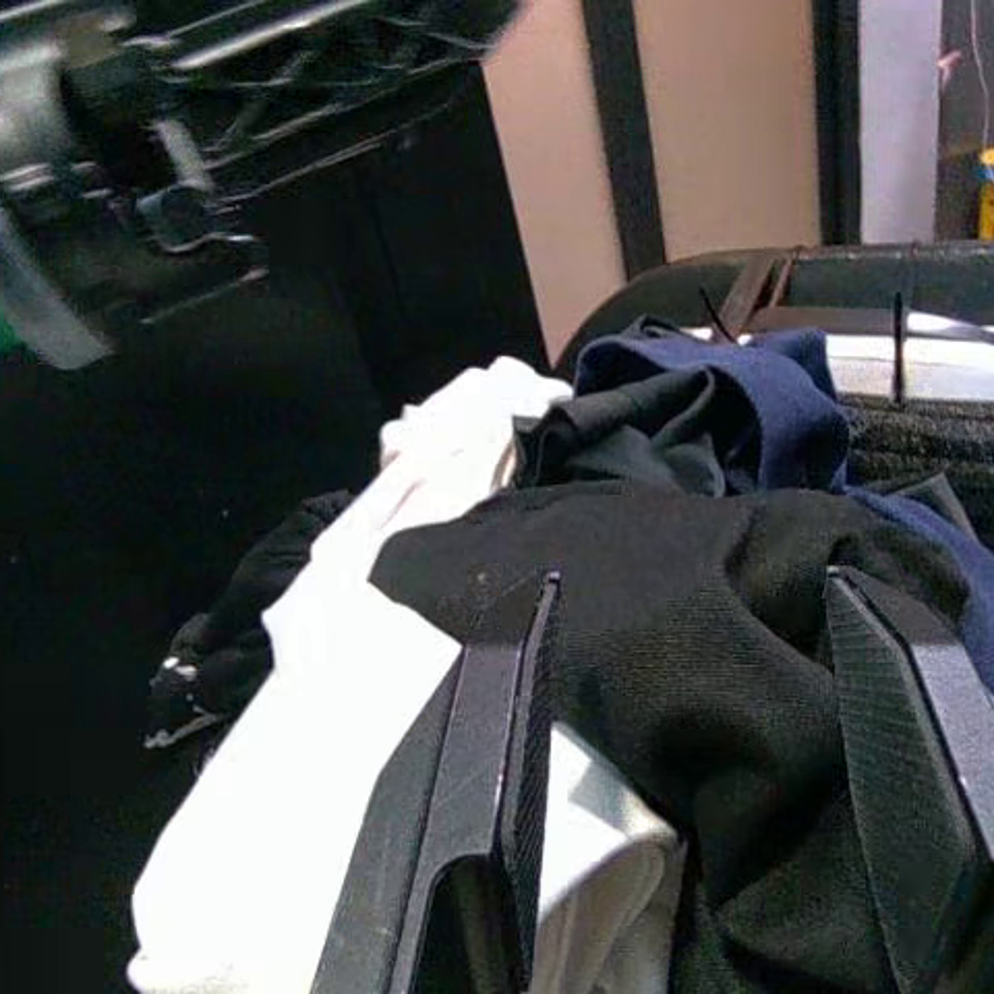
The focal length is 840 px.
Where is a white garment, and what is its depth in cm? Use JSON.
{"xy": [359, 647], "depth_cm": 18.5}
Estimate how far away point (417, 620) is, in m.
0.18
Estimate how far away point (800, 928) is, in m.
0.12
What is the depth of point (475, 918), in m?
0.07
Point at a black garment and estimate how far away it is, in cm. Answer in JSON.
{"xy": [216, 667], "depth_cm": 28.7}
